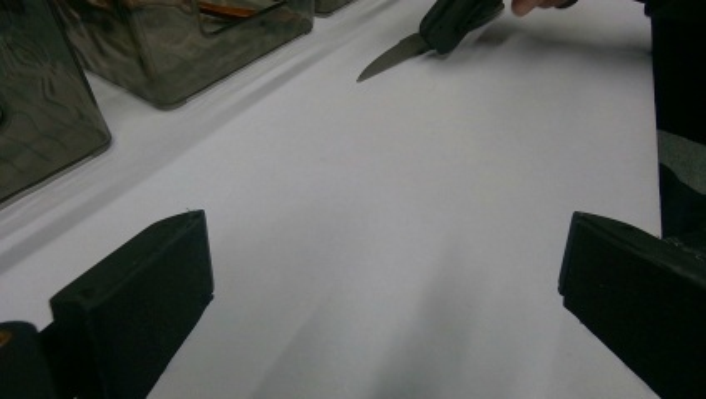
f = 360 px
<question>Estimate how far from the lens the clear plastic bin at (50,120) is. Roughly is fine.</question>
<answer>roughly 15 cm</answer>
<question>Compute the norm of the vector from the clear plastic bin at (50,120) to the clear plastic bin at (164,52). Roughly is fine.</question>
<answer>roughly 6 cm</answer>
